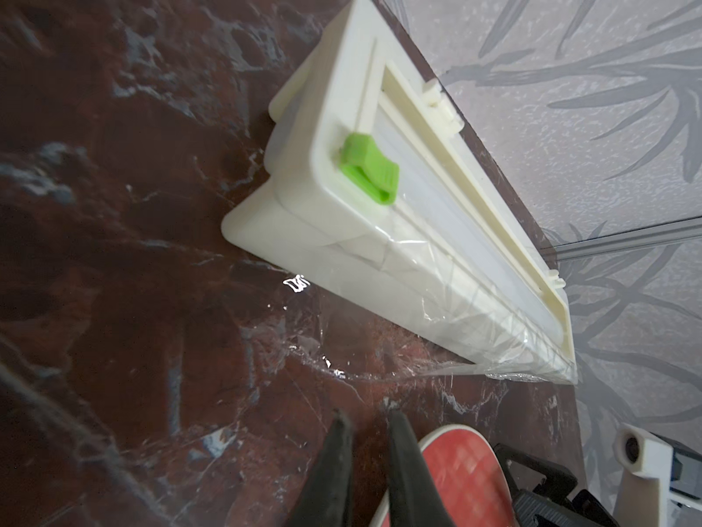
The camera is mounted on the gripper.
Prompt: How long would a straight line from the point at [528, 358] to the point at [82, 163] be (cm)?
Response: 26.2 centimeters

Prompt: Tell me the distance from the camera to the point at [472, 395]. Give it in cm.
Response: 28.2 centimeters

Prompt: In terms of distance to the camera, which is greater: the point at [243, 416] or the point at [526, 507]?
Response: the point at [526, 507]

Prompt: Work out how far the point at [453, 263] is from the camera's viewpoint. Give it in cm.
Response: 13.0 centimeters

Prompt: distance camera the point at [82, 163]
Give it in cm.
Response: 11.2 centimeters

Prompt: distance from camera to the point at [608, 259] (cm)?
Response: 69.6 centimeters

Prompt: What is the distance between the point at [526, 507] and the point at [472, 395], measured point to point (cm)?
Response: 8.5 centimeters

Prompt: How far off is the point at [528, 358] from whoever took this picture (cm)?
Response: 20.6 centimeters

